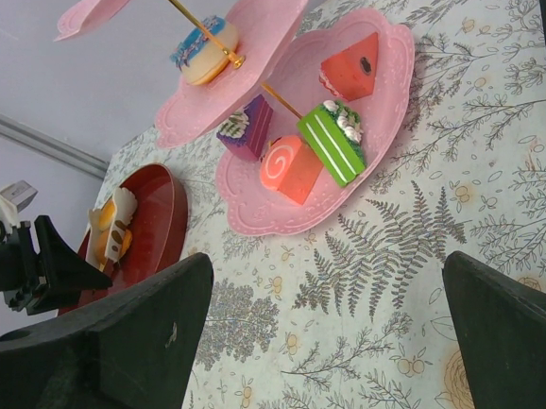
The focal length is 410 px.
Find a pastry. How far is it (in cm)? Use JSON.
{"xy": [330, 128], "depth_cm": 34.7}
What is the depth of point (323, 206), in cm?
36.0
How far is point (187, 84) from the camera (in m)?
0.406
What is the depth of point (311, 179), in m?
0.383
